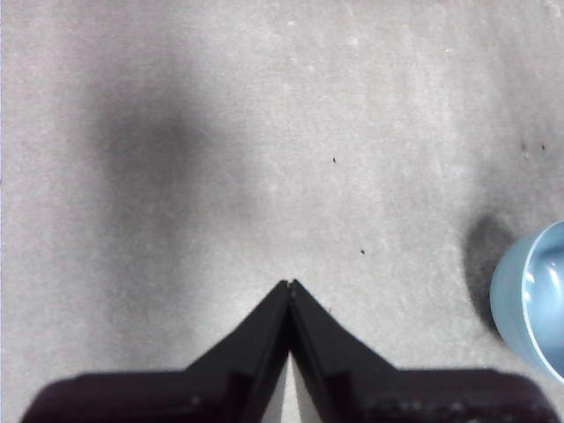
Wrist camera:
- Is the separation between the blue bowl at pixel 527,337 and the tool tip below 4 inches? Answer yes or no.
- No.
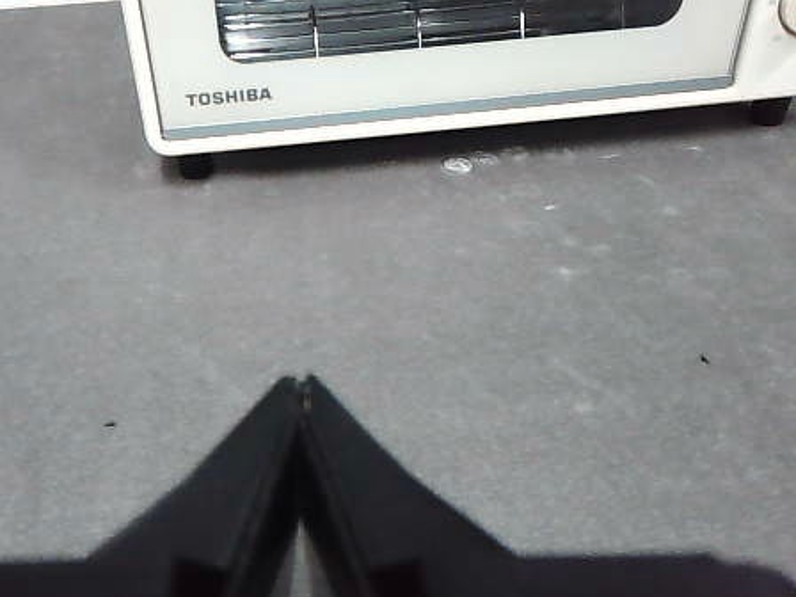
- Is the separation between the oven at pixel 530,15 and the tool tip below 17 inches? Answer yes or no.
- Yes.
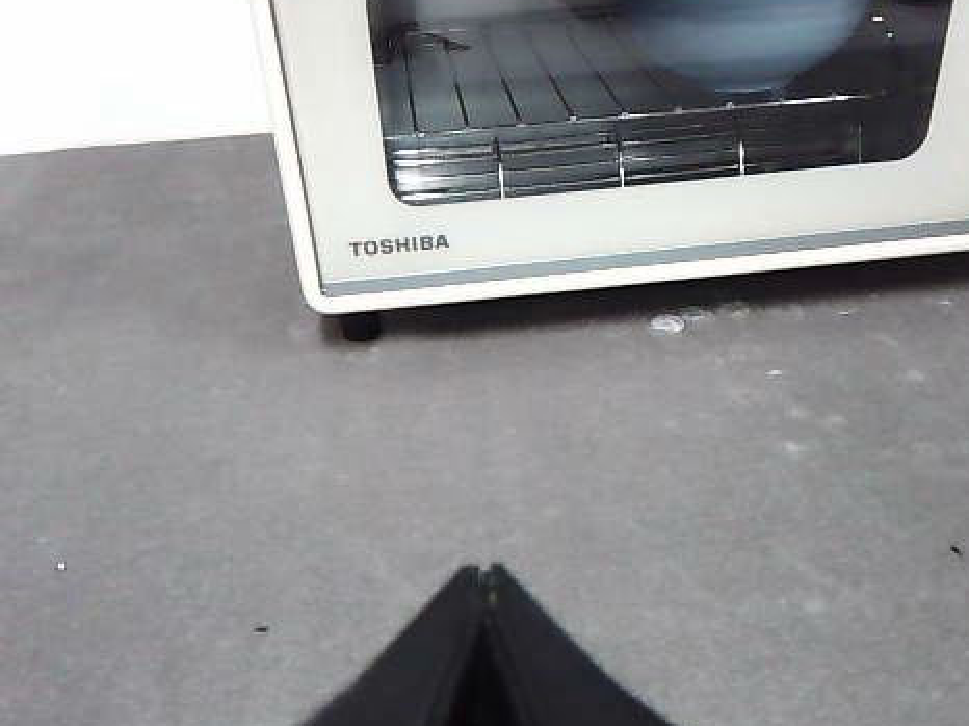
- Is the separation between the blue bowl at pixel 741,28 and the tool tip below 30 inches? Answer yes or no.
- Yes.
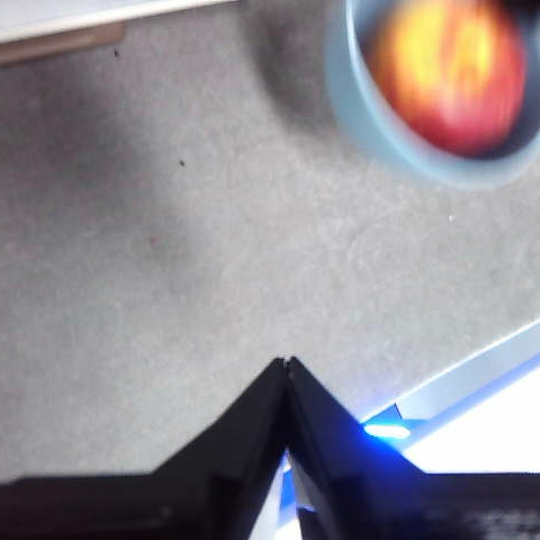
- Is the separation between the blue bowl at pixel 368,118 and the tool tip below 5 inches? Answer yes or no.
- No.
